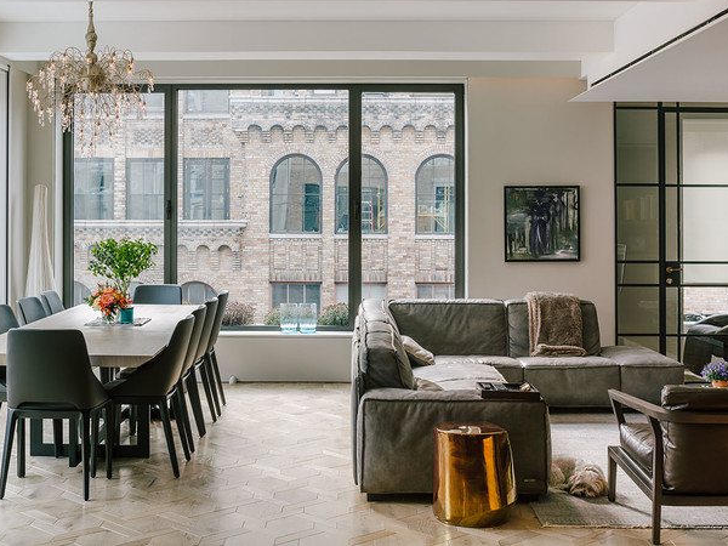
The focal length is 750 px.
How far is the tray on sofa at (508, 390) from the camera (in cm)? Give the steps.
Edges: (477, 389), (539, 391)
True span ~ 32.2 cm
Span in pixels = sqrt((539 - 477)**2 + (391 - 389)**2) = 62 px
Depth = focal length * true span / span in pixels = 750 * 32.2 / 62 = 389.5 cm
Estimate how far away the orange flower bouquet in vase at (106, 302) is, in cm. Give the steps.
Edges: (93, 293), (121, 320)
True span ~ 26.7 cm
Span in pixels = sqrt((121 - 93)**2 + (320 - 293)**2) = 39 px
Depth = focal length * true span / span in pixels = 750 * 26.7 / 39 = 513.5 cm
